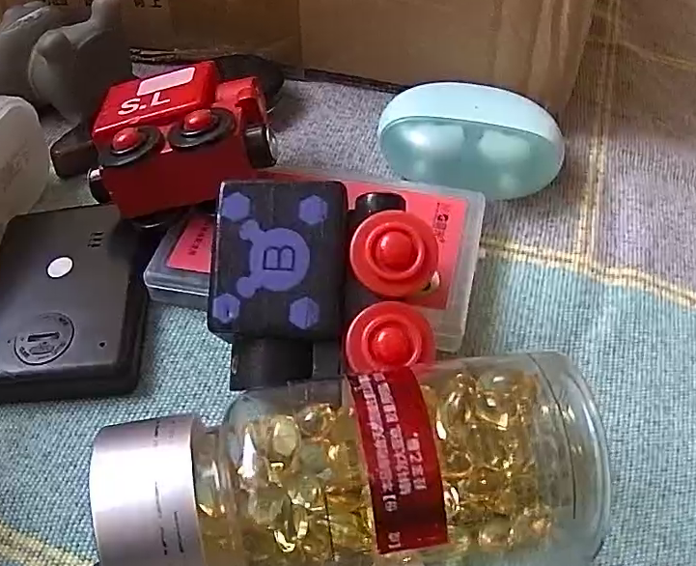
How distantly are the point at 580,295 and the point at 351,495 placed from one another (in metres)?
0.11

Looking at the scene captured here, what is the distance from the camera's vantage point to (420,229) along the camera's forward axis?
0.16 m

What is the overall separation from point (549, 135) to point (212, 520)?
15.9 cm

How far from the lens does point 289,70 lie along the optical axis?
0.882 ft

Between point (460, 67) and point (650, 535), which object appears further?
point (460, 67)

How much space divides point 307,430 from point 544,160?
0.13 meters

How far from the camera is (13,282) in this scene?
0.19m

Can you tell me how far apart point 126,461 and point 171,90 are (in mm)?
124

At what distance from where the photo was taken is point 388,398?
0.13 m

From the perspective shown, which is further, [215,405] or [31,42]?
[31,42]

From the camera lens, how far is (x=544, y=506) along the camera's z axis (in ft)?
0.41

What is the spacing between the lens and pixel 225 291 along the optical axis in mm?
157

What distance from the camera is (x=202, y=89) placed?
0.20m

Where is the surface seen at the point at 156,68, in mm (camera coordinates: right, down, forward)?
(-78, -90, 281)

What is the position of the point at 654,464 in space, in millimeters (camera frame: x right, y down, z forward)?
(76, 43, 163)

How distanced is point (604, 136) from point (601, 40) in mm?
81

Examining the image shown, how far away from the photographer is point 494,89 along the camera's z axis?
235mm

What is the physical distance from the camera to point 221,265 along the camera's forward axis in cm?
15.8

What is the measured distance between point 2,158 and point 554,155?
0.17 meters

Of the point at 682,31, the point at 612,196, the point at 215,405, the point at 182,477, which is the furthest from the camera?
the point at 682,31

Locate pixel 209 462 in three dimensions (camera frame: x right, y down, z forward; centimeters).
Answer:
(-2.4, 3.0, 12.0)

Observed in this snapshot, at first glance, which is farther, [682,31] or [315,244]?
[682,31]

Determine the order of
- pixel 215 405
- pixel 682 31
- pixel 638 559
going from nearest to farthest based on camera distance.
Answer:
pixel 638 559 < pixel 215 405 < pixel 682 31
